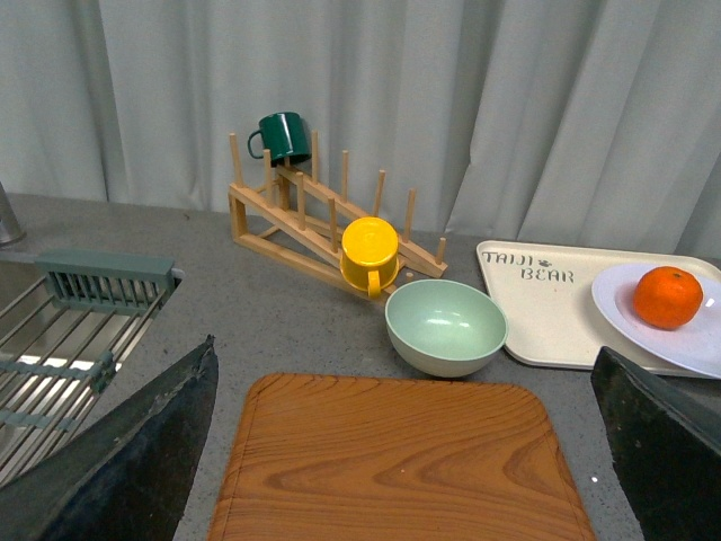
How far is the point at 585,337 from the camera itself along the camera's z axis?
1.862 feet

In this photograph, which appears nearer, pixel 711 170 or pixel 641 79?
pixel 641 79

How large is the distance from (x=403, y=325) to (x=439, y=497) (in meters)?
0.205

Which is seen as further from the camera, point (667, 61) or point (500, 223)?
point (500, 223)

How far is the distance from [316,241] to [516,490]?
0.385 meters

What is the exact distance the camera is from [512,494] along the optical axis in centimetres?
37.7

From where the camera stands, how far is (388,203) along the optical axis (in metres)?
0.749

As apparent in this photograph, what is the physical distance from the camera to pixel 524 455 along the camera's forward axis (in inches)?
16.11

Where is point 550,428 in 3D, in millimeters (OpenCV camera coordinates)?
(187, 149, 438)

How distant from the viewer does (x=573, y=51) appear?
62.6 cm

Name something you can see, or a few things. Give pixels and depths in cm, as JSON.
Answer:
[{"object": "sink rack", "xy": [68, 337], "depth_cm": 60.7}, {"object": "wooden board", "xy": [394, 462], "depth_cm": 39.4}, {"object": "green mug", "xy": [282, 138], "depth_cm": 67.4}]

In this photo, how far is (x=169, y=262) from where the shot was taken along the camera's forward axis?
64.6 cm

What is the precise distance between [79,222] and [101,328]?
9.24 inches

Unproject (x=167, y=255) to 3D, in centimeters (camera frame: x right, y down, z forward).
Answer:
(-29.1, -3.3, 67.7)

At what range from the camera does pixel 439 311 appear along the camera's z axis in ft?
1.826

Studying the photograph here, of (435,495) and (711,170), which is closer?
(435,495)

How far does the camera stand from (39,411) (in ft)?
1.622

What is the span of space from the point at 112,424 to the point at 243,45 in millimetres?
688
